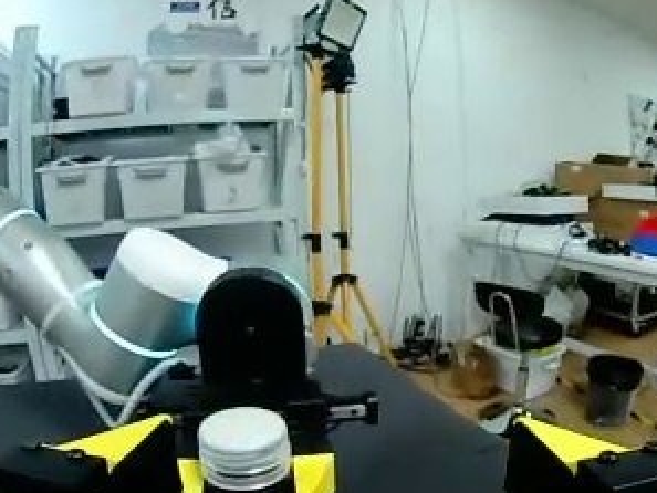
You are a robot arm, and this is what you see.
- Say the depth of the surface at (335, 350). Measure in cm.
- 85.1 centimetres
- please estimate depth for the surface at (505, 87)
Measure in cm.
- 272.0 centimetres
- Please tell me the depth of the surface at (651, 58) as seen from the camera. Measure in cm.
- 324.1 centimetres
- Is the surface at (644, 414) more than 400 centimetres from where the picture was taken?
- no
